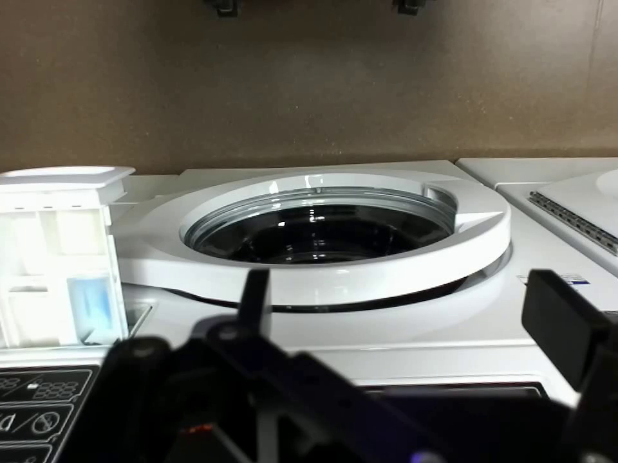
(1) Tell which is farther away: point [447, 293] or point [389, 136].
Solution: point [389, 136]
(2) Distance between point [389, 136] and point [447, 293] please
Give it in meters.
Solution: 0.708
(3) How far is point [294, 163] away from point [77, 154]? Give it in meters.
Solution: 0.561
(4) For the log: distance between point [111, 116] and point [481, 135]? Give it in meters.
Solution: 0.928
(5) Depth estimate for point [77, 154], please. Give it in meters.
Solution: 1.221
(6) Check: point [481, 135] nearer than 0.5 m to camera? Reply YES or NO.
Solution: NO.
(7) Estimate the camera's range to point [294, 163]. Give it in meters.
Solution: 1.213
